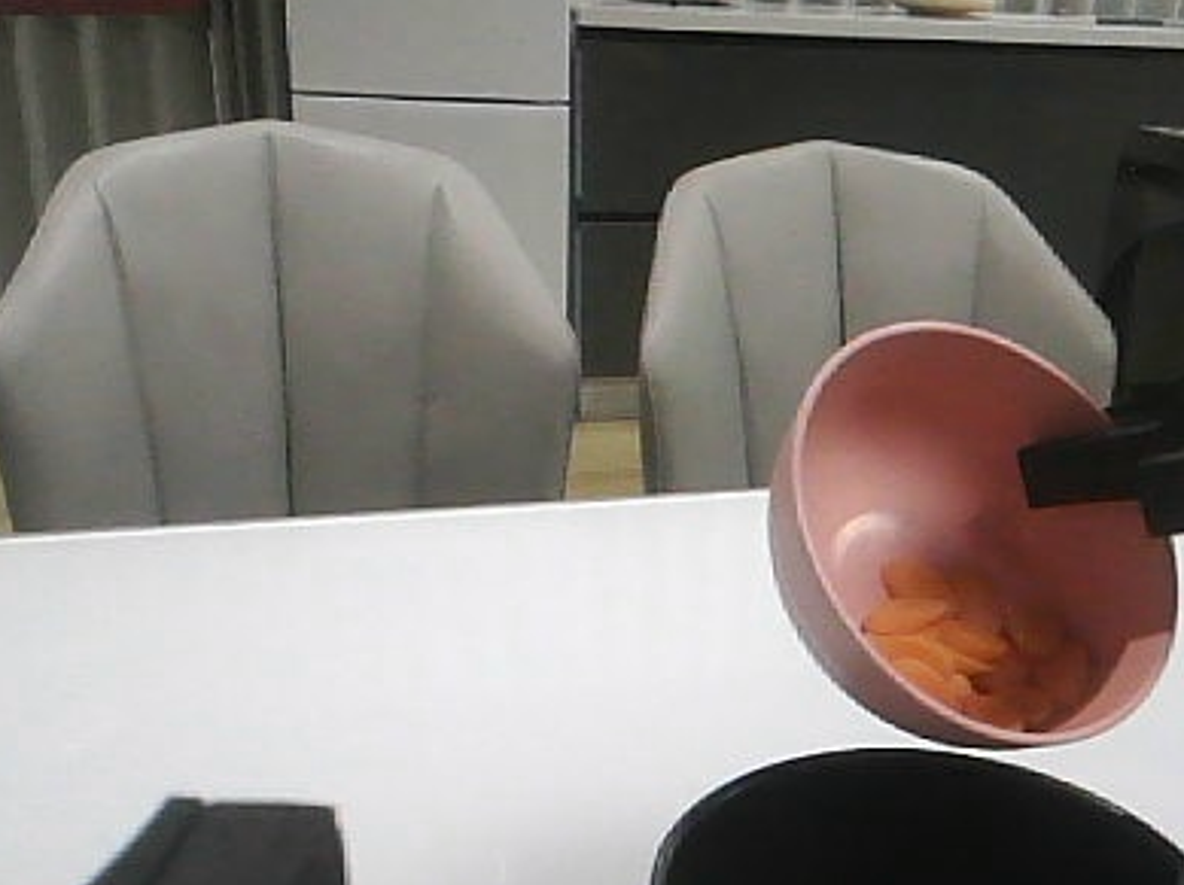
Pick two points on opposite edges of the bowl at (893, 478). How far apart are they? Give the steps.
True size ≈ 12.9 cm
Opposite edges: (859, 339), (1059, 739)
Apparent size = √((1059 − 859)² + (739 − 339)²) = 447 px
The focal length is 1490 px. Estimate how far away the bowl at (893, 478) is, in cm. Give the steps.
Distance from the camera = focal length × true size / apparent size = 1490 × 12.9 / 447 = 43.0 cm
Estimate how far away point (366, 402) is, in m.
1.351
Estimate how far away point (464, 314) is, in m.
1.322
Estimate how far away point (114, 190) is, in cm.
126.5
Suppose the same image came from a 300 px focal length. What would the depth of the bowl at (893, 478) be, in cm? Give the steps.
Distance from the camera = focal length × true size / apparent size = 300 × 12.9 / 447 = 8.7 cm
